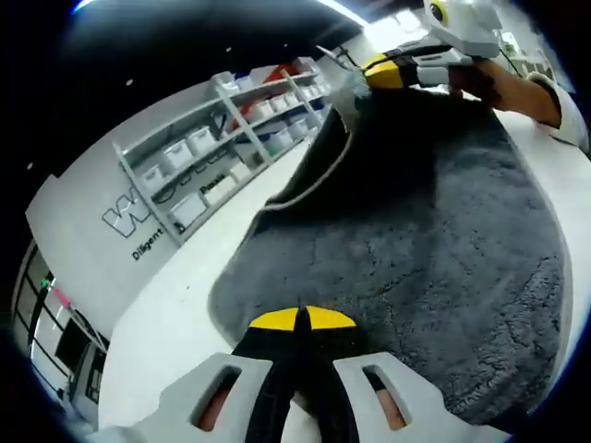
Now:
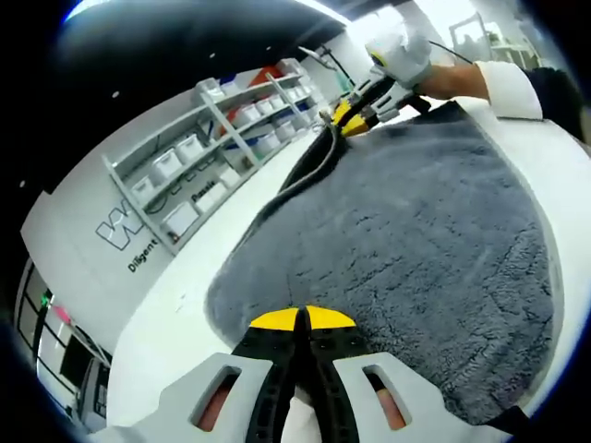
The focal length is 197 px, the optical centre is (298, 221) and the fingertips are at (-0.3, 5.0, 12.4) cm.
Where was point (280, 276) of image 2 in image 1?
[287, 275]
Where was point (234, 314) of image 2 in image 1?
[237, 310]
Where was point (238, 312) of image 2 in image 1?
[241, 309]
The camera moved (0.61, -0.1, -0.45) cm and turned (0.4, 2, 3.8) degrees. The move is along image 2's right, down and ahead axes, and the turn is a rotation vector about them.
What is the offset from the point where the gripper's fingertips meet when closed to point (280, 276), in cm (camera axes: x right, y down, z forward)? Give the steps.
In image 1: (287, 275)
Lens distortion: small
Without the rotation = (287, 275) rotated by (-0.4, -2, -3.8) degrees = (284, 277)
Parallax in x = 284 - 280 = 4 px, too small to triangulate
Estimated depth: about 15.6 cm
Right of the camera: about -1.5 cm
Down from the camera: about 4.5 cm
From the fingertips = (right, down, depth) - fingertips = (-1.5, 4.5, 15.6) - (-0.3, 5.0, 12.4) = (-1.2, -0.5, 3.2) cm
Would the fingertips close on that exact spot? no
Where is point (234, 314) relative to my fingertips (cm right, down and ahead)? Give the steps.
In image 1: (237, 310)
Lens distortion: too large to triangulate
Estimated depth: about 15.4 cm
Right of the camera: about -5.8 cm
Down from the camera: about 8.3 cm
From the fingertips = (right, down, depth) - fingertips = (-5.8, 8.3, 15.4) - (-0.3, 5.0, 12.4) = (-5.5, 3.3, 3.0) cm
Would the fingertips close on that exact spot? no
